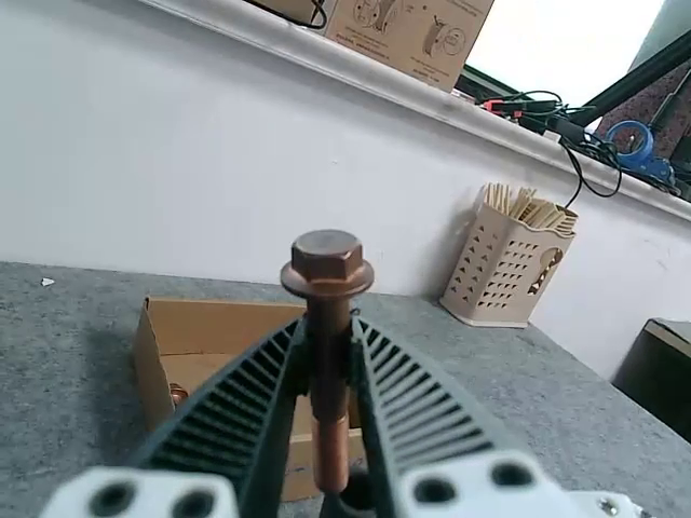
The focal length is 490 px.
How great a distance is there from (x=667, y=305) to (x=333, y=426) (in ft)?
3.801

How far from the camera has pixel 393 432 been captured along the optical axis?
8.8 cm

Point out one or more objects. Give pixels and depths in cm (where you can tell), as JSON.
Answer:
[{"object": "copper bolt", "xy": [326, 325], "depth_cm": 11.9}, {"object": "cardboard box", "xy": [157, 336]}, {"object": "white wall", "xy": [163, 141], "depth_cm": 44.4}]

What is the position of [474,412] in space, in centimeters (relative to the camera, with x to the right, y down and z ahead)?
(2.4, 2.9, 9.2)

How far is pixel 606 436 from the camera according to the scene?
1.849 ft

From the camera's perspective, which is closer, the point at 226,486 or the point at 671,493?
the point at 226,486

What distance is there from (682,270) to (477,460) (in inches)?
45.17

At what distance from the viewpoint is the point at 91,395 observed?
32.3 cm

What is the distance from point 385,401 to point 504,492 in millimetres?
29

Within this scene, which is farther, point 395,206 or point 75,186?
point 395,206

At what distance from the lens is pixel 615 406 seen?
0.660m

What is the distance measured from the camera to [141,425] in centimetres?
31.7

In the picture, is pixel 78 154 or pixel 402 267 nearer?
pixel 78 154

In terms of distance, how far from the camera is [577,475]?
0.465m

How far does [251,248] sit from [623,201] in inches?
24.28

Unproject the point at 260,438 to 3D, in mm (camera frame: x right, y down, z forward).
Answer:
(-16, 33, 90)

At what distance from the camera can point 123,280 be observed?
0.473 metres

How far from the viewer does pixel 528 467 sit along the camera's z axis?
0.077m
